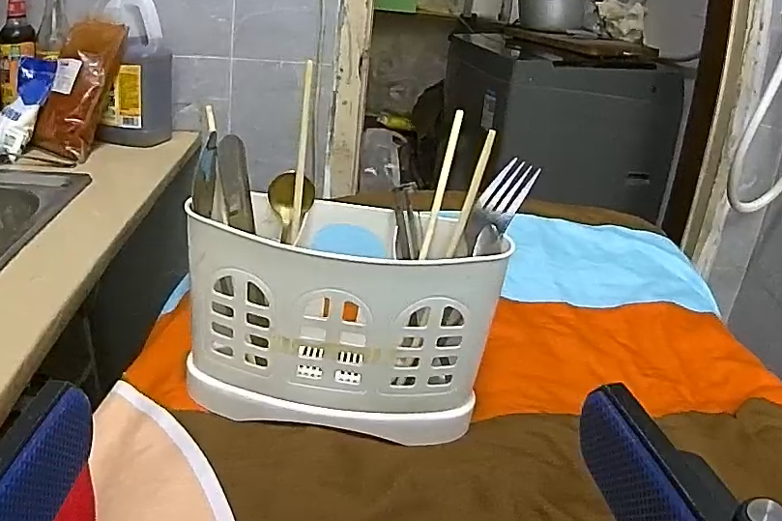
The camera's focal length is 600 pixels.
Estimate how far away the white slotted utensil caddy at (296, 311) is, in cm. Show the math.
Real size: about 17.3 cm
Edges: (191, 296), (485, 340)
Size in pixels = sqrt((485 - 191)^2 + (340 - 296)^2) = 297 px
Distance = focal length * real size / size in pixels = 600 * 17.3 / 297 = 34.9 cm
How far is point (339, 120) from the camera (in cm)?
92.8
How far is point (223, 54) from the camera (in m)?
0.876
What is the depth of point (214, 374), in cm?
35.3
